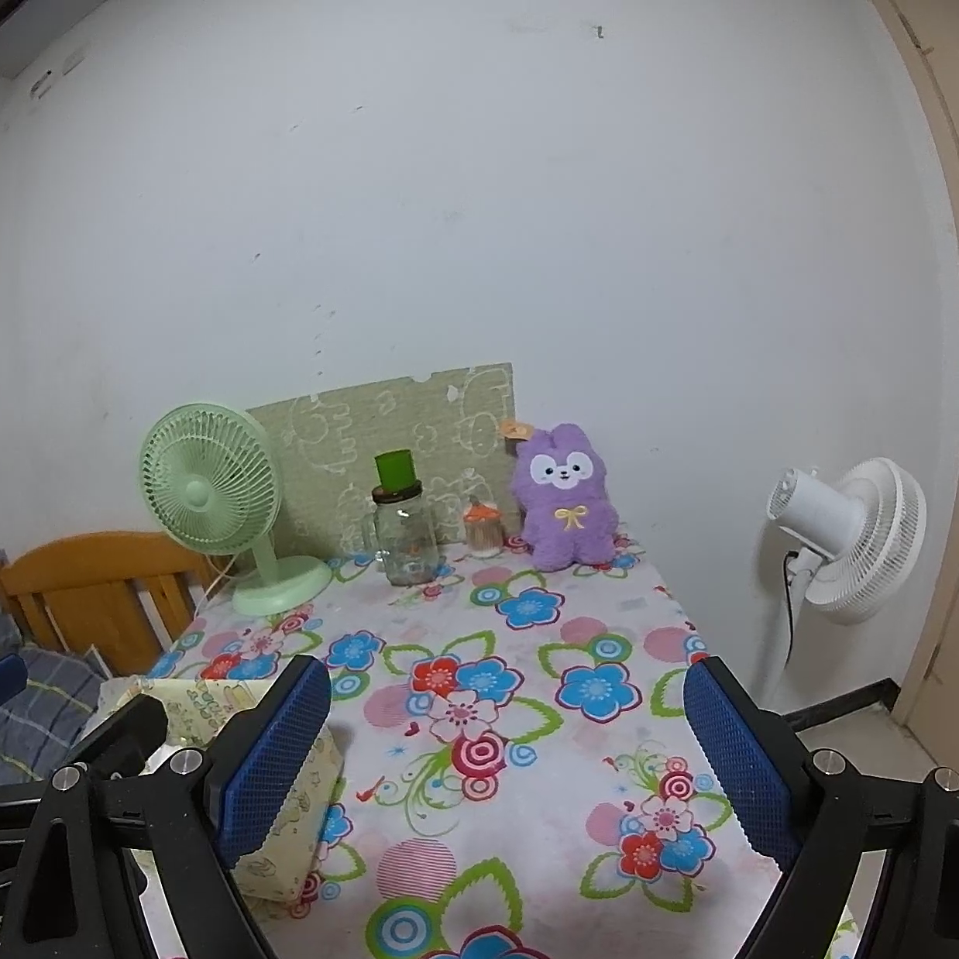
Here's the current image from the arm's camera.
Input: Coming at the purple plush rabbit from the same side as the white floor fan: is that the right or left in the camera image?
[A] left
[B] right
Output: [B]
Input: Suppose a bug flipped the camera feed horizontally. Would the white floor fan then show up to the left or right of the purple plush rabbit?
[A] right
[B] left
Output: [B]
